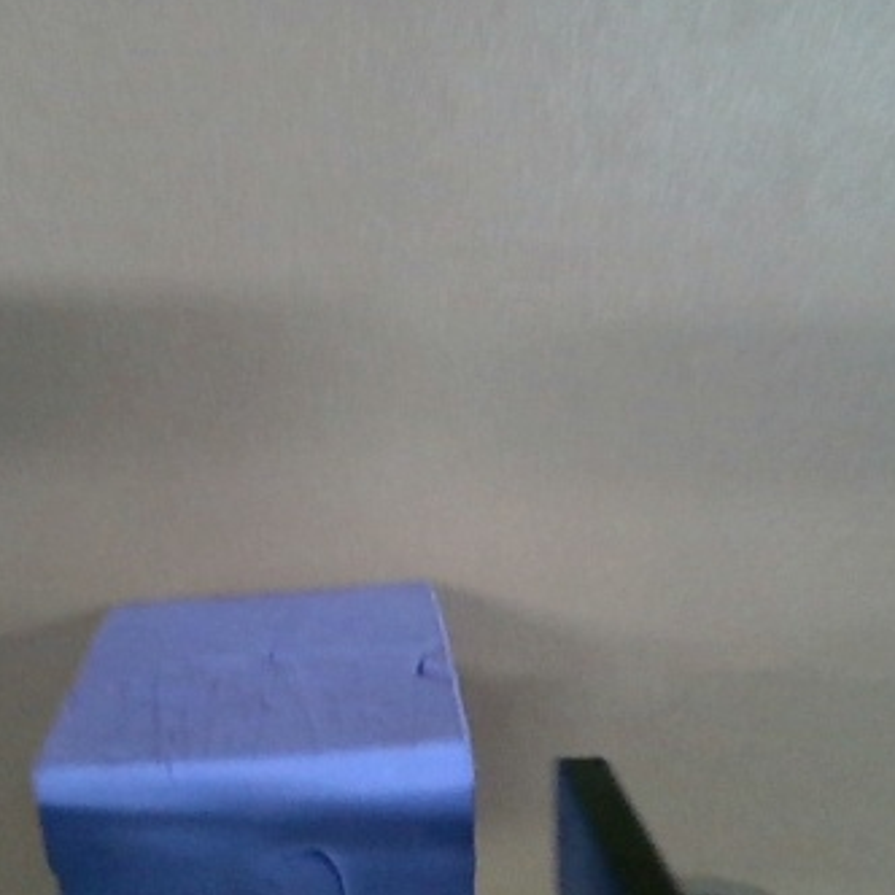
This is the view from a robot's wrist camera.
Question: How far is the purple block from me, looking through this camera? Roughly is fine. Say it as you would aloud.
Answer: five inches

